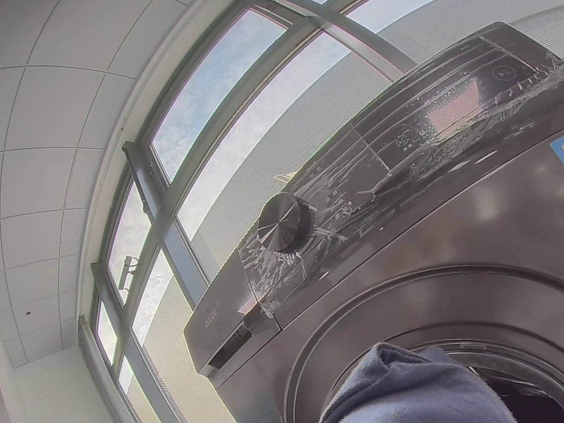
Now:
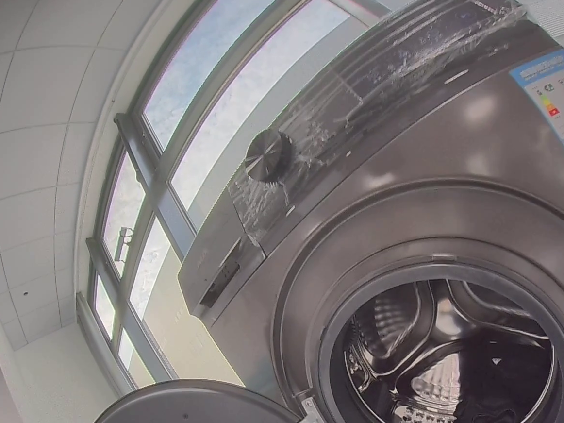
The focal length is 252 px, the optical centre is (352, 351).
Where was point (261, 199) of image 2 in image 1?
[276, 270]
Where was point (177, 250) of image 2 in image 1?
[182, 284]
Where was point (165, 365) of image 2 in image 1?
[163, 392]
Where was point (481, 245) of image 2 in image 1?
[507, 332]
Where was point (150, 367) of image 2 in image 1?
[149, 394]
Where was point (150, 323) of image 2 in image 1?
[151, 349]
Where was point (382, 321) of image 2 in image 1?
hidden
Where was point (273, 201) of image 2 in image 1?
[289, 274]
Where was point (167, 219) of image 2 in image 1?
[171, 251]
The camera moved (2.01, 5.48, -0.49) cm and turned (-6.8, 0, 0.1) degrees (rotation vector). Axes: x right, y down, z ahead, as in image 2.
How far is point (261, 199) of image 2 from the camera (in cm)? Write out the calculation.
In image 1: (276, 270)
Lens distortion: too large to triangulate
Depth by eye ≈ 24.4 cm
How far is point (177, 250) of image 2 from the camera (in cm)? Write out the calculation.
In image 1: (182, 284)
Lens distortion: too large to triangulate
Depth by eye ≈ 123.3 cm
